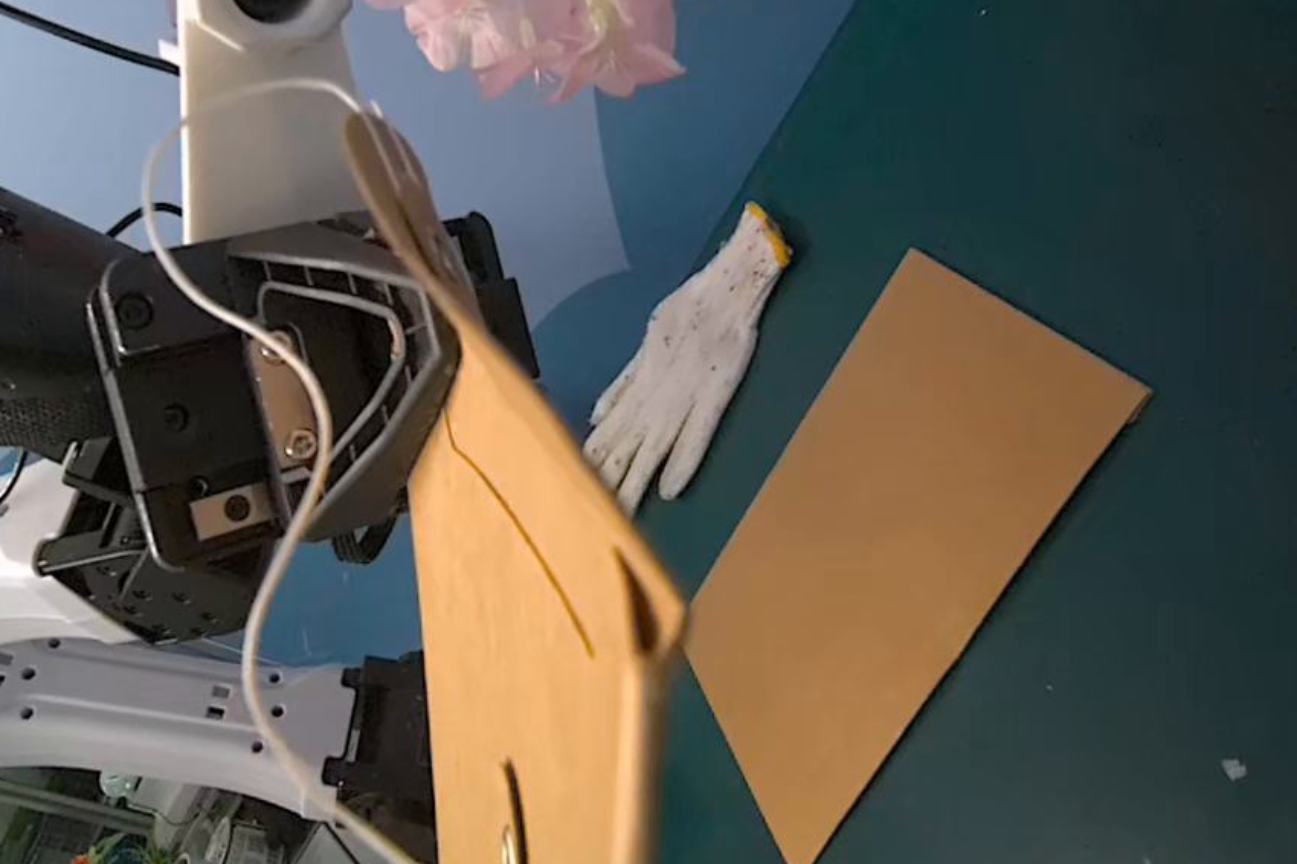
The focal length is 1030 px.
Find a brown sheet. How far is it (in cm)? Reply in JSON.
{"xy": [962, 426], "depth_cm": 45.7}
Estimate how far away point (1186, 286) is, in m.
0.385
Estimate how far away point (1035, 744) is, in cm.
36.8
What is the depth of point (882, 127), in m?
0.605
